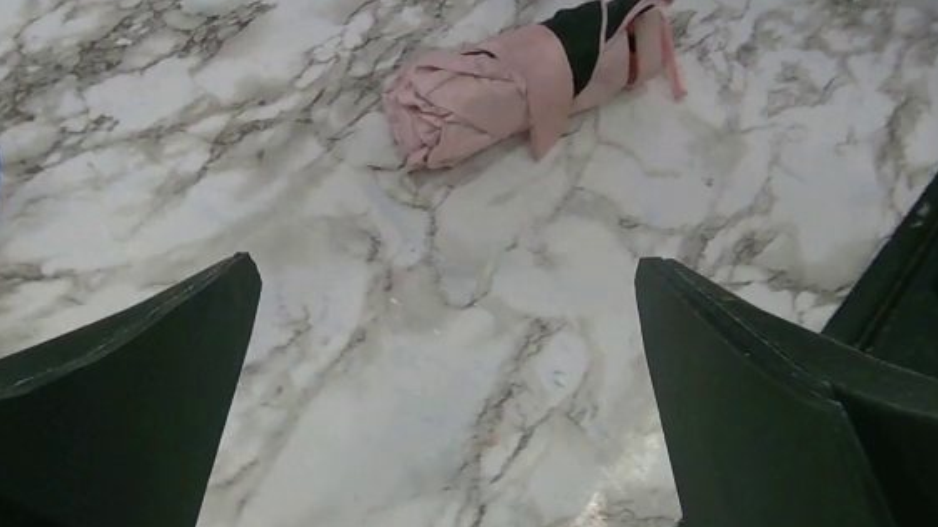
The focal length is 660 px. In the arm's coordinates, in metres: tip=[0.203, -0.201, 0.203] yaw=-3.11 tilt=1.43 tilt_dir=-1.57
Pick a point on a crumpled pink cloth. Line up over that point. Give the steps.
Crumpled pink cloth: at (483, 92)
Spot straight below the gripper: (379, 440)
Offset right in the image ≈ 0.036 m
Offset up in the image ≈ 0.163 m
Image right, in the arm's axes = (cos(yaw), sin(yaw)) = (cos(-3.11), sin(-3.11)) = (-1.000, -0.032)
Image up, in the arm's axes = (-sin(yaw), cos(yaw)) = (0.032, -1.000)
Move = offset right * image right + offset up * image up = 0.036 * (-1.000, -0.032) + 0.163 * (0.032, -1.000) = (-0.031, -0.164) m
Target = tip + move = (0.203, -0.201) + (-0.031, -0.164) = (0.172, -0.365) m
Distance to move = sqrt((-0.031)^2 + (-0.164)^2) = 0.167 m
Lined up to begin with (within 0.02 m)? 0.167 >= 0.02, so no
